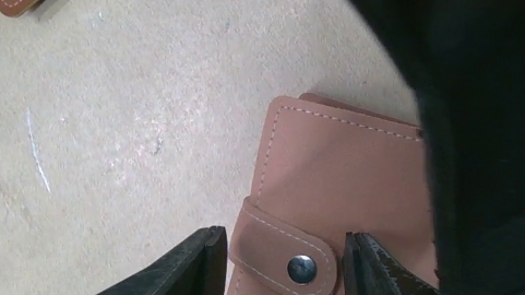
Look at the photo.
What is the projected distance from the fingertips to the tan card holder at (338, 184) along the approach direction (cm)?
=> 1.5 cm
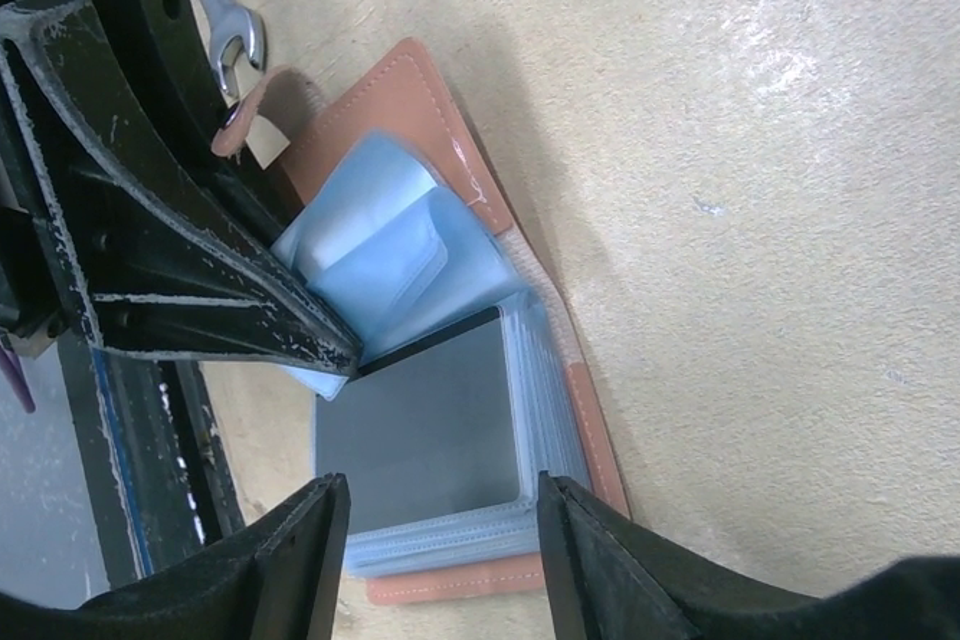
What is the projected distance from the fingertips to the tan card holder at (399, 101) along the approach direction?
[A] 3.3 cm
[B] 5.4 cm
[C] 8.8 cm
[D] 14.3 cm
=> C
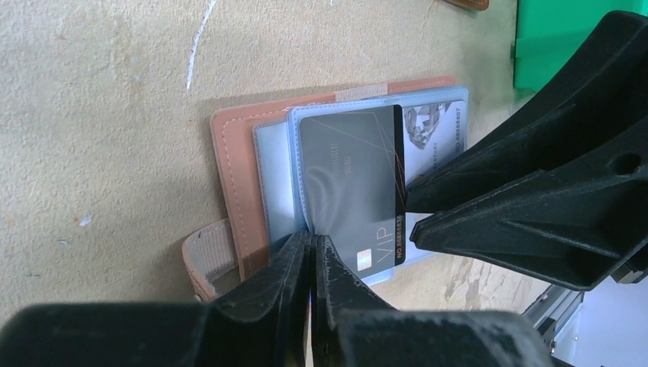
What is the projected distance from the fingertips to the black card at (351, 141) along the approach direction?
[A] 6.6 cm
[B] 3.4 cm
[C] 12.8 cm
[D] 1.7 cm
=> B
